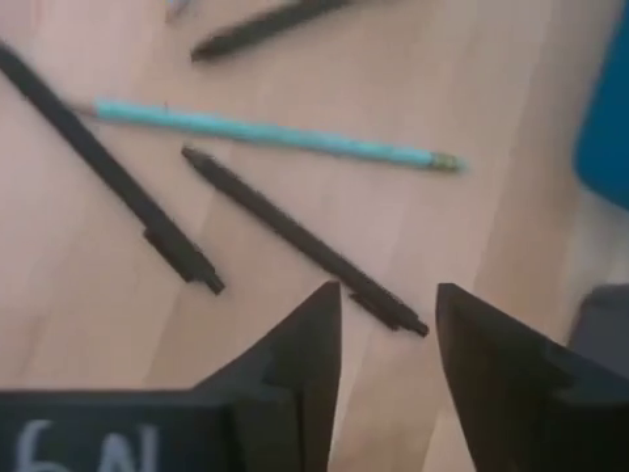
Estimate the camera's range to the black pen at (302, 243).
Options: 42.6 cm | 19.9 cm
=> 19.9 cm
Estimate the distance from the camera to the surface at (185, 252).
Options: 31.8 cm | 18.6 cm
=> 18.6 cm
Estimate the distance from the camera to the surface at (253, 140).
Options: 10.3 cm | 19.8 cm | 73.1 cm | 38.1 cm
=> 19.8 cm
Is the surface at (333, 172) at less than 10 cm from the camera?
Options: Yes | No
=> No
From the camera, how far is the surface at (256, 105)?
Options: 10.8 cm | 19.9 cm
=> 19.9 cm
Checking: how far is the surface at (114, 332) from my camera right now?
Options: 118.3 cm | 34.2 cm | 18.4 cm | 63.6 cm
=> 18.4 cm
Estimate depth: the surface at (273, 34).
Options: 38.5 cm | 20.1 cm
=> 20.1 cm
